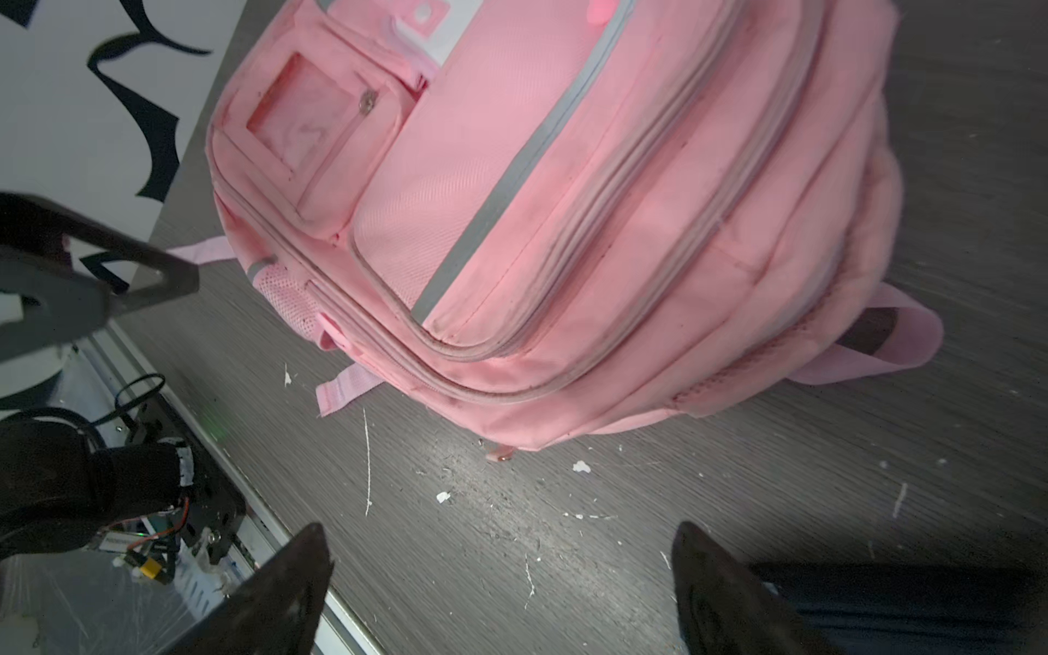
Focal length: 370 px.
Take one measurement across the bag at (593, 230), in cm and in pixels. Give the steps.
Physical span ≈ 36.7 cm
Opposite edges: (223, 230), (897, 230)
Apparent span = 897 − 223 = 674 px
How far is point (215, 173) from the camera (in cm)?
26.4
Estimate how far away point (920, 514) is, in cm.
17.4
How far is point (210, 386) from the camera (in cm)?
38.9
